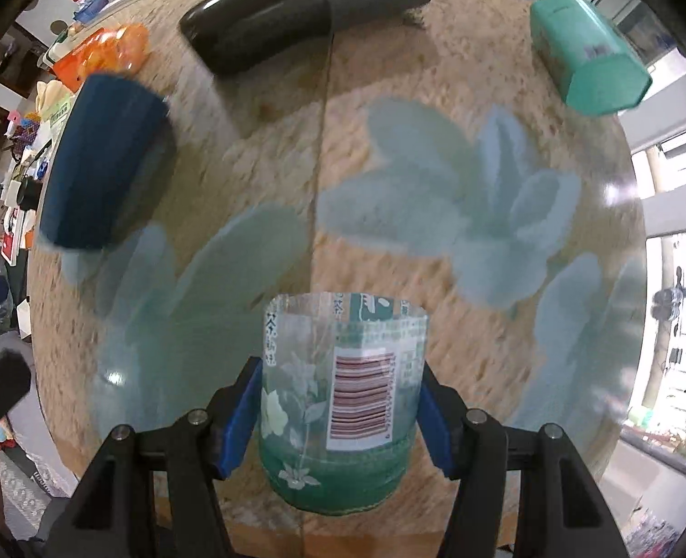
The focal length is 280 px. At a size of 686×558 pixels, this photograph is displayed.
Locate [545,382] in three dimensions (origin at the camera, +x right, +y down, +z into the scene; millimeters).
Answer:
(126, 62, 131)

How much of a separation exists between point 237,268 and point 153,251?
0.193 ft

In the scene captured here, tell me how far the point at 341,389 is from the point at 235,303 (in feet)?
0.280

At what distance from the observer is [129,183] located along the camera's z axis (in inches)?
5.48

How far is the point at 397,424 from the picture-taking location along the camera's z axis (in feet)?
0.255

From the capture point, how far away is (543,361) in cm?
13.2

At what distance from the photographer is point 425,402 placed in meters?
0.084

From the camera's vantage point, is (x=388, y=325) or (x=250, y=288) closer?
(x=388, y=325)

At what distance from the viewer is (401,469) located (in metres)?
0.080

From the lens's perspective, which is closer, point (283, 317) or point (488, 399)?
point (283, 317)

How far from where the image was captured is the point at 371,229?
13.6 cm

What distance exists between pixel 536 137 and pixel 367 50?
0.414ft

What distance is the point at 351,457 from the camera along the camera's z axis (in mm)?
70

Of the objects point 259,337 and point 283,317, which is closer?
point 283,317

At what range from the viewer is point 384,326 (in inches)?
2.94

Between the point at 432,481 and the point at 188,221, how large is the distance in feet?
0.684

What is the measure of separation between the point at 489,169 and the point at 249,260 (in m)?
0.141

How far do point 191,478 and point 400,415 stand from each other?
0.063 m

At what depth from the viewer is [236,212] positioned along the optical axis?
0.449 feet

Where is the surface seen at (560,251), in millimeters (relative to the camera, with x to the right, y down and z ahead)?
(134, -18, 134)

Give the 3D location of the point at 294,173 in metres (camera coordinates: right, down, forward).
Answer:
(-0.025, -0.055, 0.137)
